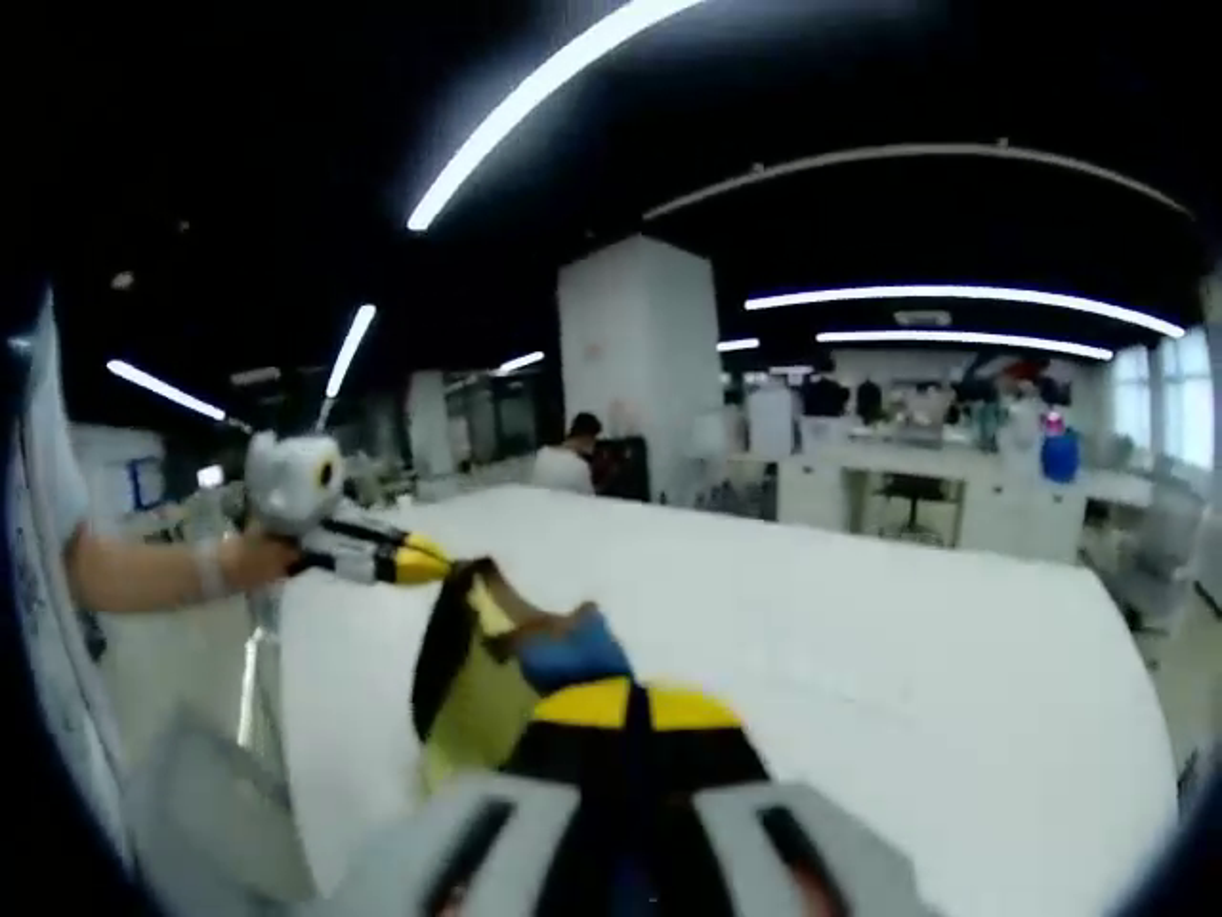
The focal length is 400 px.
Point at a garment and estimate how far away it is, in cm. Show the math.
Location: (562, 469)
Edges: (535, 465), (588, 472)
Span in the image = sqrt((588 - 535)**2 + (472 - 465)**2) = 53 px
Physical span ~ 32.1 cm
Depth = focal length * physical span / span in the image = 400 * 32.1 / 53 = 242.3 cm
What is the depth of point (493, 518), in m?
1.35
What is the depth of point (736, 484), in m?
3.29
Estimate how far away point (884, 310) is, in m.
4.59
